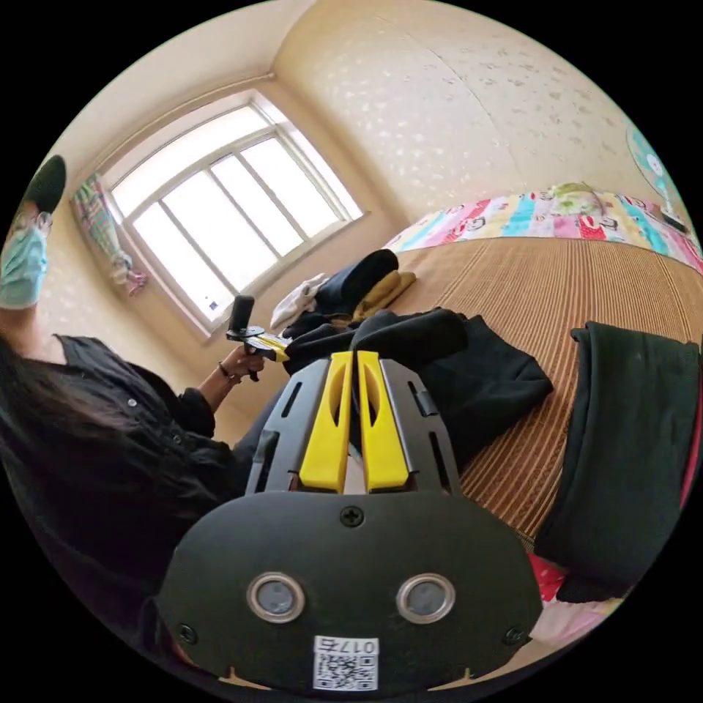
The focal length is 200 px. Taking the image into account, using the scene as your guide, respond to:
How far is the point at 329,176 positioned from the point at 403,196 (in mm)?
752

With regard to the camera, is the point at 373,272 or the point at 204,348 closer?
the point at 373,272

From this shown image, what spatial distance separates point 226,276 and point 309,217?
3.159ft

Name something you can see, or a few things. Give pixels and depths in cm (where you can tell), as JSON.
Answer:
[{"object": "black long sleeve", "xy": [476, 373]}, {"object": "folded dark garment", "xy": [630, 439]}, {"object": "bamboo mat", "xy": [527, 292], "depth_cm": 39.6}]

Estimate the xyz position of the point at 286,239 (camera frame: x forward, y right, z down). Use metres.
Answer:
(1.666, -0.610, -1.114)

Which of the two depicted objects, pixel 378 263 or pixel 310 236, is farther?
pixel 310 236

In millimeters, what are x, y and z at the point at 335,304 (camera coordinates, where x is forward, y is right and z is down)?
(785, -65, -215)

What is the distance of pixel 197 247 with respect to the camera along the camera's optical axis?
4.364 feet

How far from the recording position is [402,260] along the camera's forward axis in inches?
40.25

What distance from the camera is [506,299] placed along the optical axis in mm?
429

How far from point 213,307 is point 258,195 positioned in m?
1.13

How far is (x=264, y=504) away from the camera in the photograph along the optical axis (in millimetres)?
46

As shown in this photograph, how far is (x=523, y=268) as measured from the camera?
0.45m

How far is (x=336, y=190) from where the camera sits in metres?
1.63

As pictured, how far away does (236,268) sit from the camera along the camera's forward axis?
156.0 cm

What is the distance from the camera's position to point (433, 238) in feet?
3.33

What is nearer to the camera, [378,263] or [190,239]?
[378,263]

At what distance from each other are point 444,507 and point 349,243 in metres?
2.08
